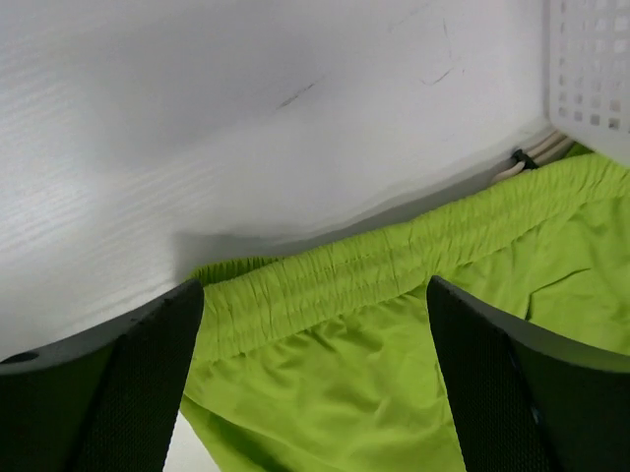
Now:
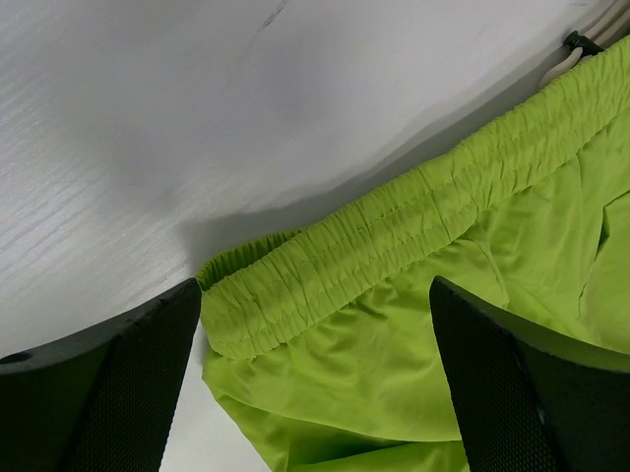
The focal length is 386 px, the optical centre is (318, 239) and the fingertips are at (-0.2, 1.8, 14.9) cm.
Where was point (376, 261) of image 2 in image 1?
[334, 298]
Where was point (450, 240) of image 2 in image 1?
[399, 293]
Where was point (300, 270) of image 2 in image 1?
[271, 293]
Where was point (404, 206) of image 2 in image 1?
[365, 258]
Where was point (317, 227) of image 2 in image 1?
[292, 259]
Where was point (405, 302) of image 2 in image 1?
[353, 338]
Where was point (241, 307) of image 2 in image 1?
[217, 313]
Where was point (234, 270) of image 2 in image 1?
[217, 281]
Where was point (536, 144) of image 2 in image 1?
[479, 229]
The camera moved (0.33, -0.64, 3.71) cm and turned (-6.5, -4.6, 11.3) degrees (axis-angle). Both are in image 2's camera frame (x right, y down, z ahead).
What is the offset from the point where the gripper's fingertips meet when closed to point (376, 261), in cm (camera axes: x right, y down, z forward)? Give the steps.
Match in image 1: (334, 298)
Lens distortion: small
Corrected for the turn = (334, 298) rotated by (6.5, 4.6, -11.3) degrees = (372, 247)
Shift in y = 247 - 261 = -14 px
Pixels from centre = 247 - 239 = 8 px
Depth = (focal length * move down - pixels from centre * move ahead) / shift = (386 * (-0.64) - 8 * 3.71) / (-14) = (-247.04 - 29.68) / (-14) = -276.72 / (-14) = 19.8 cm
Right of the camera = (x - centre x) * depth / focal length = (376 - 318) * 19.8 / 386 = 3.0 cm
Down from the camera = (y - centre y) * depth / focal length = (261 - 239) * 19.8 / 386 = 1.1 cm
From the fingertips = (right, down, depth) - fingertips = (3.0, 1.1, 19.8) - (-0.2, 1.8, 14.9) = (3.2, -0.7, 4.9) cm
Between the fingers? no
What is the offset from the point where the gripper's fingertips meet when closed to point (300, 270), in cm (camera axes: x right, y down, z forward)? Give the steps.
Match in image 1: (271, 293)
Lens distortion: small
Corrected for the turn = (271, 293) rotated by (6.5, 4.6, -11.3) degrees = (309, 254)
Shift in y = 254 - 270 = -16 px
Pixels from centre = 254 - 239 = 15 px
Depth = (focal length * move down - pixels from centre * move ahead) / shift = (386 * (-0.64) - 15 * 3.71) / (-16) = (-247.04 - 55.65) / (-16) = -302.69 / (-16) = 18.9 cm
Right of the camera = (x - centre x) * depth / focal length = (300 - 318) * 18.9 / 386 = -0.9 cm
Down from the camera = (y - centre y) * depth / focal length = (270 - 239) * 18.9 / 386 = 1.5 cm
From the fingertips = (right, down, depth) - fingertips = (-0.9, 1.5, 18.9) - (-0.2, 1.8, 14.9) = (-0.7, -0.3, 4.0) cm
Between the fingers? no
